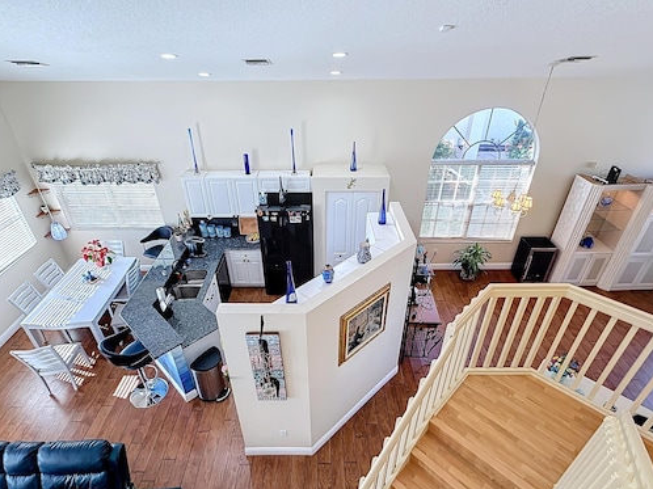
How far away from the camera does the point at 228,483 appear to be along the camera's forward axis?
11.3ft

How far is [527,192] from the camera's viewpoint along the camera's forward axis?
5.88 metres

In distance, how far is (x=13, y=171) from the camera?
533 cm

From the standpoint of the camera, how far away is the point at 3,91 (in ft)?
16.7

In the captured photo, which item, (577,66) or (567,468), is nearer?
(567,468)

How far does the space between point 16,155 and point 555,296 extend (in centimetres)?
746

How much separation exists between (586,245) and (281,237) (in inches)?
199

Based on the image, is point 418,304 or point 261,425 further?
point 418,304

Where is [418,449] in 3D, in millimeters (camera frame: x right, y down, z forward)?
(739, 1646, 2747)

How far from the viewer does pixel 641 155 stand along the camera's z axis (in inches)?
217

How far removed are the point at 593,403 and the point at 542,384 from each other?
1.19 ft

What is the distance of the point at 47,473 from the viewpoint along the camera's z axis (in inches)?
113

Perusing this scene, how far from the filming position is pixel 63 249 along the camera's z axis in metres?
6.31

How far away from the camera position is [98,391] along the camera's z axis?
437cm

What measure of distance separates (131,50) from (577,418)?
447cm

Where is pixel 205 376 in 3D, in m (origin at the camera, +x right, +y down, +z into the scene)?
(-1.44, 1.58, 4.05)

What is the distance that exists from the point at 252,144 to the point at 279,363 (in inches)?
147

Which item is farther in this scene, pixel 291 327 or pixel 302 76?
pixel 302 76

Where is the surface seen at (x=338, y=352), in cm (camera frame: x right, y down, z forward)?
(12, 105, 335)

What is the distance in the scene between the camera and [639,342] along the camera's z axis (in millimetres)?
4916

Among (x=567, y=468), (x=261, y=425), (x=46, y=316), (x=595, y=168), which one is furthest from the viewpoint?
(x=595, y=168)

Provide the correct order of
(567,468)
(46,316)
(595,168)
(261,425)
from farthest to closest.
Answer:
(595,168) → (46,316) → (261,425) → (567,468)

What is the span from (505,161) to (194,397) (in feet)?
19.3
